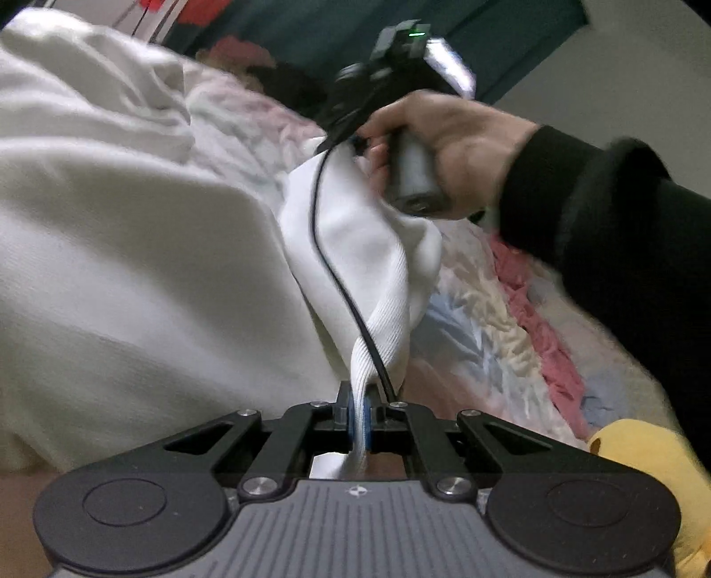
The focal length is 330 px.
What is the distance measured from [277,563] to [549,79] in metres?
2.321

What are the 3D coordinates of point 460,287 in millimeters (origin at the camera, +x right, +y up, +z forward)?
(190, 42, 590)

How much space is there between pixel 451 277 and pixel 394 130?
419 mm

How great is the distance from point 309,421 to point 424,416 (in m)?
0.034

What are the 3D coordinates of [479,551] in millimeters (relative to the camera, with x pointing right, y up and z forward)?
(20, -39, 41)

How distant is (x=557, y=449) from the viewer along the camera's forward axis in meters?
0.067

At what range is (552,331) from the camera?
1.000 m

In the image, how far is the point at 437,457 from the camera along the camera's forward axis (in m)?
0.071

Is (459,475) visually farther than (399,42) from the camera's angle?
No

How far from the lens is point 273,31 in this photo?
39.90 inches

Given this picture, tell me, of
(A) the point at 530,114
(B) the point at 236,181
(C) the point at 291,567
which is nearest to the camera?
(C) the point at 291,567

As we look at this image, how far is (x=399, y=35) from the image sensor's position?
8.16 inches

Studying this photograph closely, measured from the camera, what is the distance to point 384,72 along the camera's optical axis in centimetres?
20.7

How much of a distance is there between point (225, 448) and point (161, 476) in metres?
0.019

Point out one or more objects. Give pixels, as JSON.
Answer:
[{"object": "white garment", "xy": [133, 267]}, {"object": "black cable", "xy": [338, 276]}]

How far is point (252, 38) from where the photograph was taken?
1003 millimetres

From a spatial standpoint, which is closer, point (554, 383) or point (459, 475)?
point (459, 475)

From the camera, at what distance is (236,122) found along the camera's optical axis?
358 millimetres
